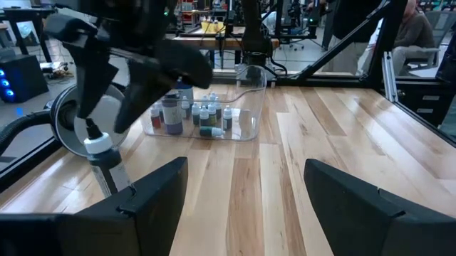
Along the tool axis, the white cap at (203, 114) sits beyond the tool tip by 30.6 centimetres.
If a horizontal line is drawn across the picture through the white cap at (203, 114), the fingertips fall below it.
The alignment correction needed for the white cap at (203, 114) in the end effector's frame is 5.9 centimetres left and 6.1 centimetres down.
